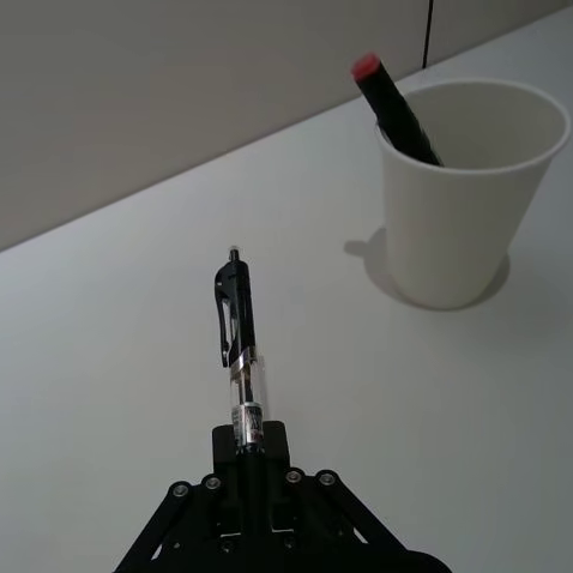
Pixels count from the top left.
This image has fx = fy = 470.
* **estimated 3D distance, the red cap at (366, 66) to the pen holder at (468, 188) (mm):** 86
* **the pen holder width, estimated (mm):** 92
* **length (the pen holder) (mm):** 136
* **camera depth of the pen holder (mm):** 243
